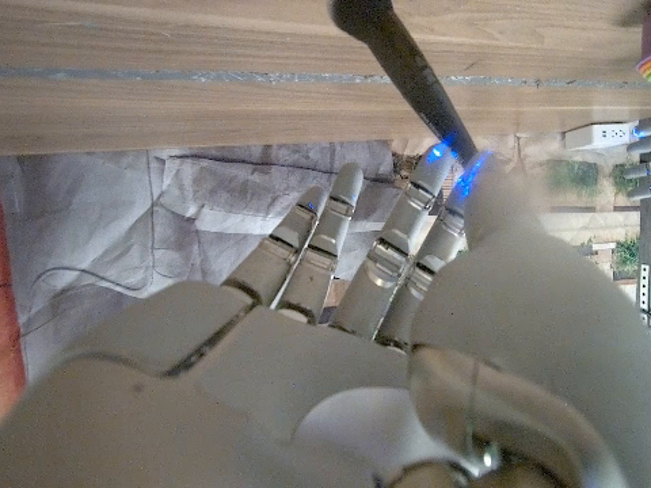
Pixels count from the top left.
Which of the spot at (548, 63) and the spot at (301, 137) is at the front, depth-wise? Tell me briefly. The spot at (548, 63), I think.
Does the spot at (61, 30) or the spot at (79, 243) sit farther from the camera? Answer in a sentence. The spot at (79, 243) is the more distant one.
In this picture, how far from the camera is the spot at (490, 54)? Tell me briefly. 11.7 inches from the camera.
